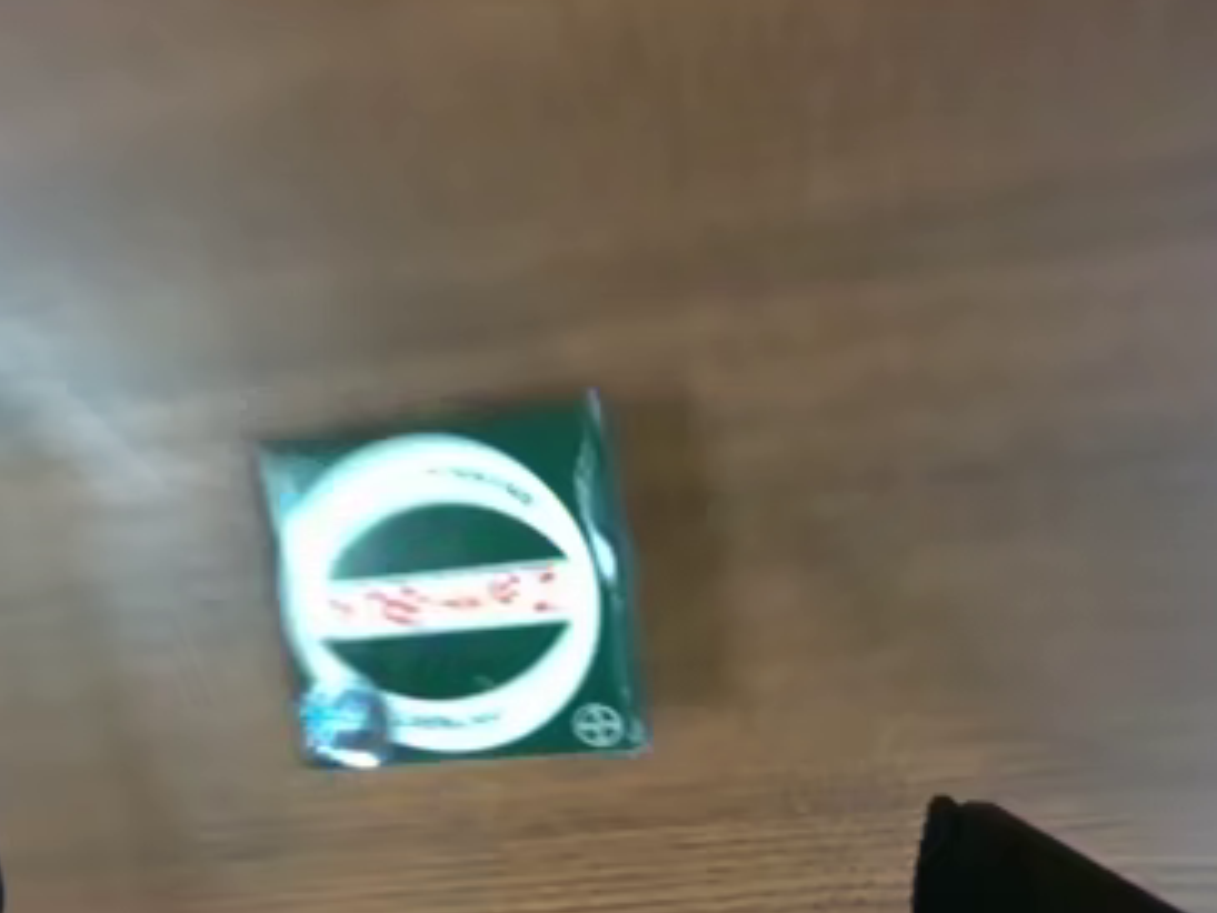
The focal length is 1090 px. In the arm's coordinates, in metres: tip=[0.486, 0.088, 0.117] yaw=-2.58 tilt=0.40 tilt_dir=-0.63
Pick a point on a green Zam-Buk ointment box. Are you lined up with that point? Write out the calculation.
Green Zam-Buk ointment box: pixel (445, 518)
Where the gripper would land: (570, 618)
Error right in the image: about -0.022 m
Error up in the image: about 0.017 m
Image right, in the arm's axes = (cos(yaw), sin(yaw)) = (cos(-2.58), sin(-2.58)) = (-0.846, -0.533)
Image up, in the arm's axes = (-sin(yaw), cos(yaw)) = (0.533, -0.846)
Move = error right * image right + error up * image up = -0.022 * (-0.846, -0.533) + 0.017 * (0.533, -0.846) = (0.028, -0.003) m
Goal = tip + move = (0.486, 0.088) + (0.028, -0.003) = (0.514, 0.085) m
Length of the move = sqrt(0.028^2 + (-0.003)^2) = 0.028 m
Lined up (within 0.02 m)? 0.028 >= 0.02, so no
